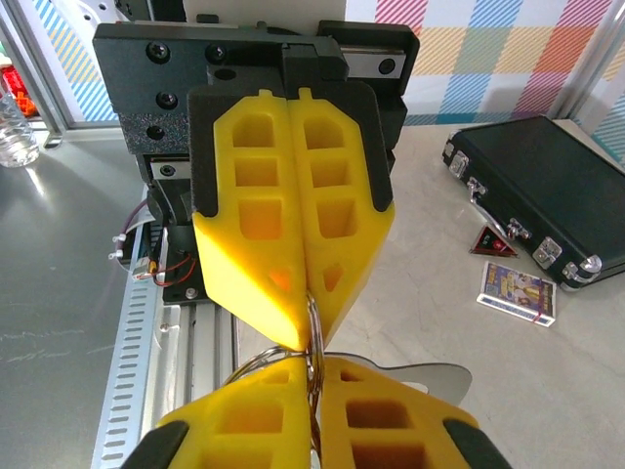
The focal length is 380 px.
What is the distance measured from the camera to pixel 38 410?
14.96 inches

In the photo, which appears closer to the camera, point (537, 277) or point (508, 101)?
point (537, 277)

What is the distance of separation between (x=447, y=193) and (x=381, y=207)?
0.57 metres

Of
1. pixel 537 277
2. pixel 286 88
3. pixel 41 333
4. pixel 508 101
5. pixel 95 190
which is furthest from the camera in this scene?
pixel 508 101

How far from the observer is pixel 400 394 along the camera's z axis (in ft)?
0.23

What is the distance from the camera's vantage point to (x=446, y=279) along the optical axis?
510mm

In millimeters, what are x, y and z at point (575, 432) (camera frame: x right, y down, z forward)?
(275, 202, 391)

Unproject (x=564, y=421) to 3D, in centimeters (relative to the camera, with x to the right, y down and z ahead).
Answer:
(26.9, 19.4, 39.7)

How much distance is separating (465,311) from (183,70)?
457 mm

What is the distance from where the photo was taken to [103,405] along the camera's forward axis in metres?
0.39

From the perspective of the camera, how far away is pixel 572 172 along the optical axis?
0.57m

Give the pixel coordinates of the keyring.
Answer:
(315,329)

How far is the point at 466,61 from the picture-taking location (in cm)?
73.0

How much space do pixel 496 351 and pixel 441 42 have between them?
548 millimetres

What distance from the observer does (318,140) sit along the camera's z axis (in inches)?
4.18

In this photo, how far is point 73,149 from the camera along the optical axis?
25.76 inches

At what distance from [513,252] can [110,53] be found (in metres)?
0.56

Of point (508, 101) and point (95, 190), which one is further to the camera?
point (508, 101)
